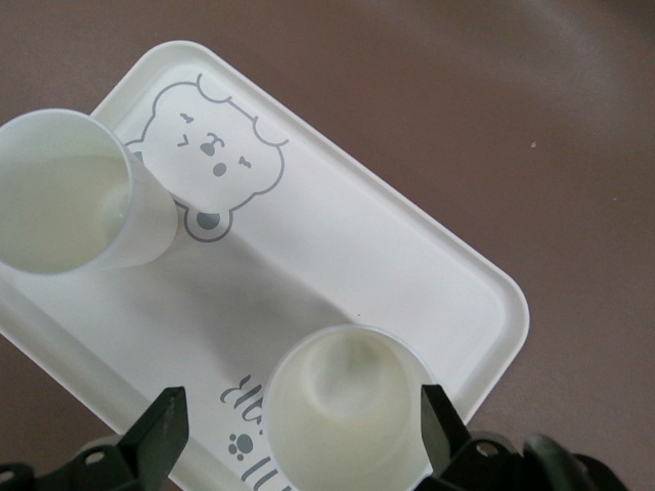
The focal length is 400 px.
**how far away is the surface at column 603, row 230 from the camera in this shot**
26.2 centimeters

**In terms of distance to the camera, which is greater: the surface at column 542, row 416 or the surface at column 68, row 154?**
The surface at column 542, row 416

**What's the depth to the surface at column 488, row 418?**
24.7 centimeters

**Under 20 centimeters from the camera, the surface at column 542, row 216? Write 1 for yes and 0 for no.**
0

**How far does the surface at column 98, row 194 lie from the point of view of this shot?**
24.8 centimeters

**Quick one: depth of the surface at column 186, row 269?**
25.6 centimeters

